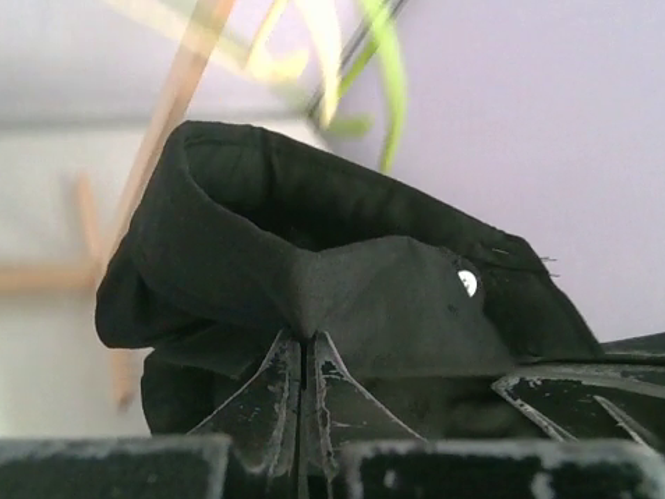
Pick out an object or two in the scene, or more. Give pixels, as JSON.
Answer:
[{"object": "collar", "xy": [266, 206]}]

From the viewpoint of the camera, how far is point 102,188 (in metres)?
0.652

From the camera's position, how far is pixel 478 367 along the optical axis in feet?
0.657

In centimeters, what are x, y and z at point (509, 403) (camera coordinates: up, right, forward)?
(-6.0, 6.9, 21.0)

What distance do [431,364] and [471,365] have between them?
2.2 centimetres

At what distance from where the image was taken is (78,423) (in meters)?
0.485

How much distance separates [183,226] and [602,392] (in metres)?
0.163

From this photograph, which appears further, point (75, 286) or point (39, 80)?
point (39, 80)

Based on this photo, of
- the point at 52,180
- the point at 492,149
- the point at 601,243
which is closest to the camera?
the point at 52,180

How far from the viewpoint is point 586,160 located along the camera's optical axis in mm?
711

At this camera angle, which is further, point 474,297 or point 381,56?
point 381,56

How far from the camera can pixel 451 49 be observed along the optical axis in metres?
0.808

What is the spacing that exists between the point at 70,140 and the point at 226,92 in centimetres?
26.3

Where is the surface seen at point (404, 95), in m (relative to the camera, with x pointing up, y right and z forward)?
(0.242, 0.114, 0.874)

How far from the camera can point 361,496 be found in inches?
1.25

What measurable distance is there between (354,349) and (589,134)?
0.649 metres

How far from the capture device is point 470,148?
81.7cm

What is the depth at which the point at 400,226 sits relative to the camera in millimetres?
237
